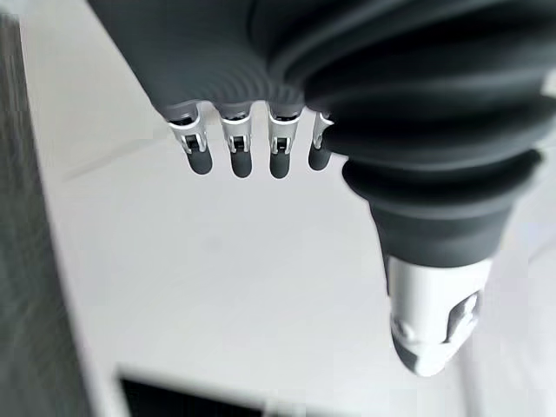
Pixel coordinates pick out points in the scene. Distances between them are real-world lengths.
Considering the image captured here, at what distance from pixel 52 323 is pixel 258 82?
698mm

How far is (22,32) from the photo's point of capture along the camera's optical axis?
586mm

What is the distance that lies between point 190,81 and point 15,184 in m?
0.68

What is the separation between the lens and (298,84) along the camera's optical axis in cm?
6.2

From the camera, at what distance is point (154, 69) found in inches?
2.73

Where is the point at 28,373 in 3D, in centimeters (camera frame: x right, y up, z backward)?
(-47.3, -27.9, -50.5)

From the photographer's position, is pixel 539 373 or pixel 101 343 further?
pixel 101 343

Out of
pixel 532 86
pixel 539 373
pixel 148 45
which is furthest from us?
pixel 539 373

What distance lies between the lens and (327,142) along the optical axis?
0.208 ft

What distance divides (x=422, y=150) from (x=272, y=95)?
4.4cm

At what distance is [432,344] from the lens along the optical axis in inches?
2.90

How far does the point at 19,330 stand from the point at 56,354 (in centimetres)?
8.5

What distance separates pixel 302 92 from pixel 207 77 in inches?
0.98

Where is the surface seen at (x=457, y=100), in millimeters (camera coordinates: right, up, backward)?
(28, 20, -42)

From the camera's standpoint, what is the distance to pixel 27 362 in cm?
50.5

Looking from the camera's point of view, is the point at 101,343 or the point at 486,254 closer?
the point at 486,254

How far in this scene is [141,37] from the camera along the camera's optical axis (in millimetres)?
60

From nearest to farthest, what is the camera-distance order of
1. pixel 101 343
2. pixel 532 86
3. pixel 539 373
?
pixel 532 86 < pixel 539 373 < pixel 101 343

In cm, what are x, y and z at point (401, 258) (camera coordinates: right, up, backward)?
(2.9, -0.8, -6.5)

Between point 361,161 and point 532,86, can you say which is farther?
point 361,161

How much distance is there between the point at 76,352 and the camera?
574mm

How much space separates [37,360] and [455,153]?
0.74 metres

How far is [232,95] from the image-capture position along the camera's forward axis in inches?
2.92
